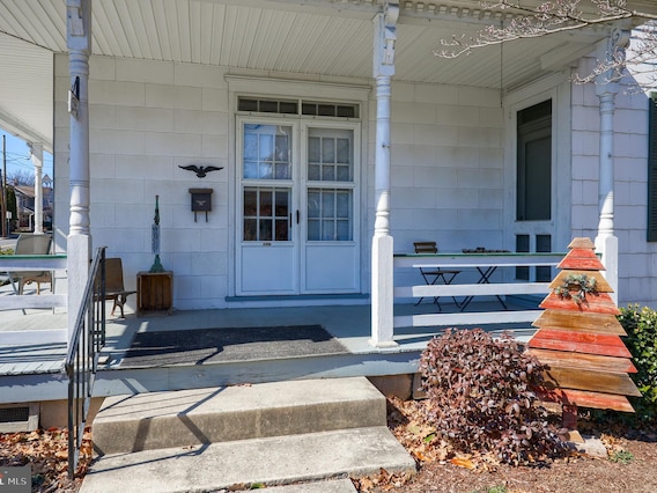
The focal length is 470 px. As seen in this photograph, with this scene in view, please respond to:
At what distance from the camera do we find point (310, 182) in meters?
5.54

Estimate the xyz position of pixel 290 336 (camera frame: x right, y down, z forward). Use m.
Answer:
(-0.32, 0.76, 4.00)

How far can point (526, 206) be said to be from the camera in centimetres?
580

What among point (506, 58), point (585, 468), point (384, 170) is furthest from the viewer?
point (506, 58)

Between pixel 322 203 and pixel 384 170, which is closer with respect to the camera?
pixel 384 170

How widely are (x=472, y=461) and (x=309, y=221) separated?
3.32 metres

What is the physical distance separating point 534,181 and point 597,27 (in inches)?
72.6

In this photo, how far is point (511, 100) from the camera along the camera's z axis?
5906mm

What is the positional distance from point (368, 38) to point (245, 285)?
2888 millimetres

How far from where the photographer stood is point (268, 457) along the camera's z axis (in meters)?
2.74

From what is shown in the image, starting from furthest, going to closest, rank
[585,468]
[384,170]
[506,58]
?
[506,58] → [384,170] → [585,468]

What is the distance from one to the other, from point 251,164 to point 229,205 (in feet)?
1.79

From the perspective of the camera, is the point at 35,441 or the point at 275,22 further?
the point at 275,22

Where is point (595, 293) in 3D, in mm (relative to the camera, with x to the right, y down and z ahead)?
(1816, 319, 3254)

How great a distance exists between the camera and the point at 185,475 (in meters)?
2.55

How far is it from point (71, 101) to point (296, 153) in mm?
2785

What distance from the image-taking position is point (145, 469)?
260cm

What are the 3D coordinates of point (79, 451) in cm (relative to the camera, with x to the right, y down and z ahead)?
(-146, 120, 274)

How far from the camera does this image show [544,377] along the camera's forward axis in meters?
3.22

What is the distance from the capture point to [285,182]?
5.47m

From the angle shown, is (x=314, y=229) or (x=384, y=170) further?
(x=314, y=229)

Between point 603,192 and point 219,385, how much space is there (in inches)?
149

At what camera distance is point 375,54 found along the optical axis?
3.80 m
